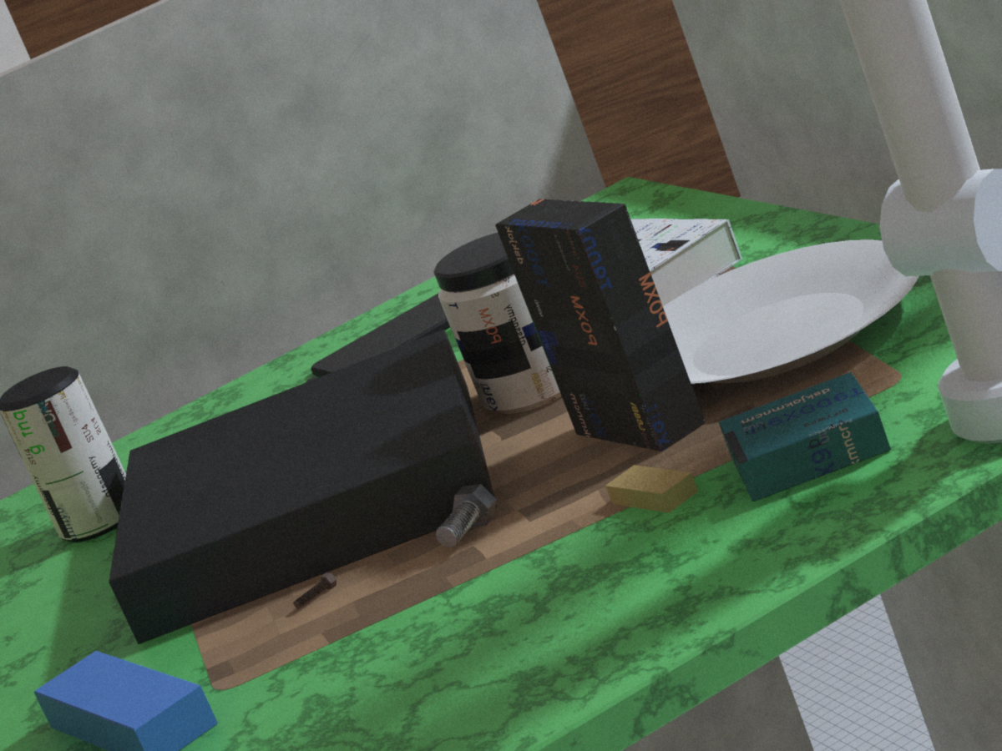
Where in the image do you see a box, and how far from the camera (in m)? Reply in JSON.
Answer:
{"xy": [294, 486], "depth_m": 1.627}

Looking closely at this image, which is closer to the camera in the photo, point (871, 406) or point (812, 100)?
point (871, 406)

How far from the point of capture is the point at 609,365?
158.4cm

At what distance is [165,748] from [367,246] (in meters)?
0.839

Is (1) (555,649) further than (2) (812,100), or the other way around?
(2) (812,100)

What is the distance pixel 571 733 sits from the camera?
128.9 centimetres

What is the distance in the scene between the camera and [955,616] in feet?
7.514

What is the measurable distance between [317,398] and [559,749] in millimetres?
551

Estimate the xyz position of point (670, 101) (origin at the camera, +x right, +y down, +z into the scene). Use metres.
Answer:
(0.349, -0.563, 4.936)

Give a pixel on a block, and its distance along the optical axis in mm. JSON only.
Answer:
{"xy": [125, 706], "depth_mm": 1452}

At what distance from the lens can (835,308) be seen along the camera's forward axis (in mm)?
1698

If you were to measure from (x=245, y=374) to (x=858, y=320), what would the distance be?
0.693 meters

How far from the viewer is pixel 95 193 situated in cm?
207.7

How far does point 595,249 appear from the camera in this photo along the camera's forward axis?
1.540 meters

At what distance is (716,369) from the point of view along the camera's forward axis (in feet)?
5.493

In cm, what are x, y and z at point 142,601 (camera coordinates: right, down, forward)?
(-23.8, 15.0, 159.8)

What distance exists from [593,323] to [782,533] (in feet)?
0.763

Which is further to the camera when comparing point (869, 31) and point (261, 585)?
point (261, 585)

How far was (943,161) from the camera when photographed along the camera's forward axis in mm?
1365
